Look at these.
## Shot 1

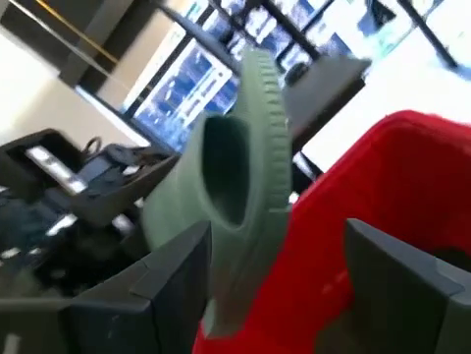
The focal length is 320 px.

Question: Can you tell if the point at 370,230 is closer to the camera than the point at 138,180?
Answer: yep

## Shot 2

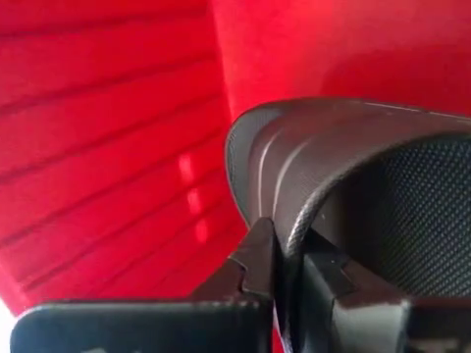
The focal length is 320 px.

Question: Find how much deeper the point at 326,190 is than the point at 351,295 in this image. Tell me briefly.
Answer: Just about 2.2cm.

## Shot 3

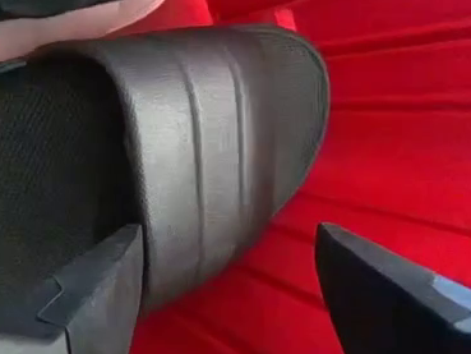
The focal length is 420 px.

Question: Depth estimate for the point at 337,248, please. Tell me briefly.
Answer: Approximately 9.4cm.

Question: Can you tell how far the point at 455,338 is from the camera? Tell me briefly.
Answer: Approximately 6.1cm.

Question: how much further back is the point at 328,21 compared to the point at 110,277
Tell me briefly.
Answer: By about 14.0cm.

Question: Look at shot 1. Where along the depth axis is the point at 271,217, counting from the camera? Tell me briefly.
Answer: The depth is 13.8cm.

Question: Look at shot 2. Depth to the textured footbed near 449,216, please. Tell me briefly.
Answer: Close to 11.5cm.

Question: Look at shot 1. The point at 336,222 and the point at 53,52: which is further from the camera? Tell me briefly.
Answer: The more distant is the point at 53,52.

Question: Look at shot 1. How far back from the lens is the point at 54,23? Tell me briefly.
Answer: Roughly 327.8cm.

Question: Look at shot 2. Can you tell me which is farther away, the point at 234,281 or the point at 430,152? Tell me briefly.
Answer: The point at 430,152, it's more distant.

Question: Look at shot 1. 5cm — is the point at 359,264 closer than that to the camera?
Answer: nope

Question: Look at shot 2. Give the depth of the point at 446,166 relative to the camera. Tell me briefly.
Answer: Approximately 11.0cm.

